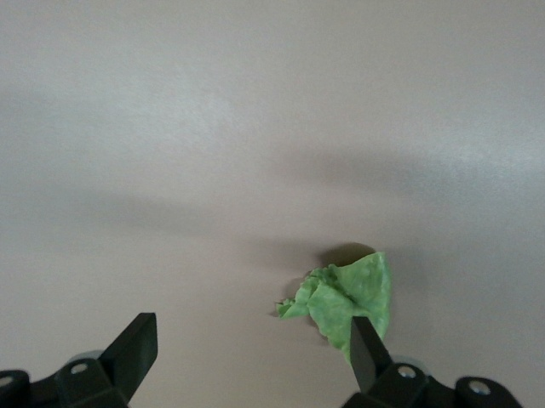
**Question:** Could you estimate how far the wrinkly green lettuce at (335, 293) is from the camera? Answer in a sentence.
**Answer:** In camera coordinates, the wrinkly green lettuce at (335, 293) has a depth of 31.1 cm.

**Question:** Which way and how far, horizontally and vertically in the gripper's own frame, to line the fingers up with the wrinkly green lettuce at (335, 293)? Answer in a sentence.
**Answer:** Aligning the claw with the wrinkly green lettuce at (335, 293) in the tool frame takes 6.7 cm to the right and 3.2 cm down.

